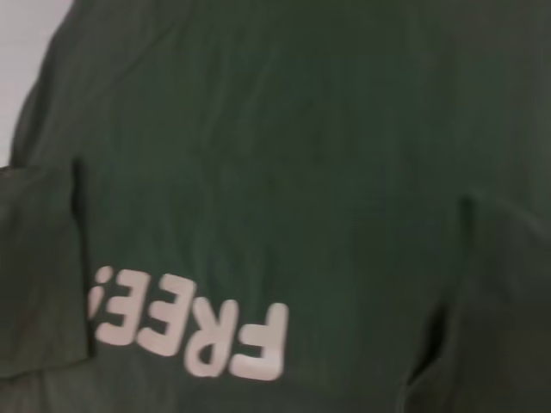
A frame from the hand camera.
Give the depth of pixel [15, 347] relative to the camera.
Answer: 41.0 cm
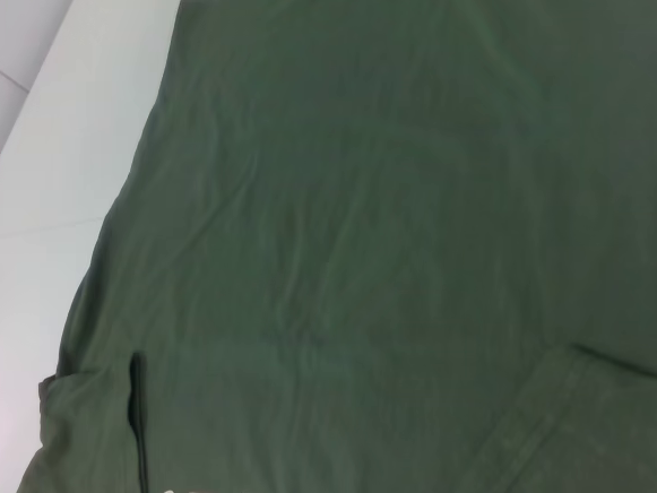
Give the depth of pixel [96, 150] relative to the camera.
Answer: 70.6 cm
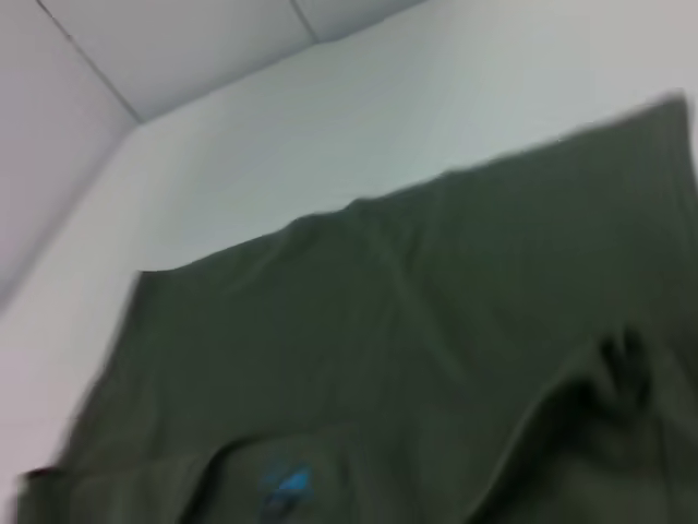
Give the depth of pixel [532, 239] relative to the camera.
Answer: 42.9 cm
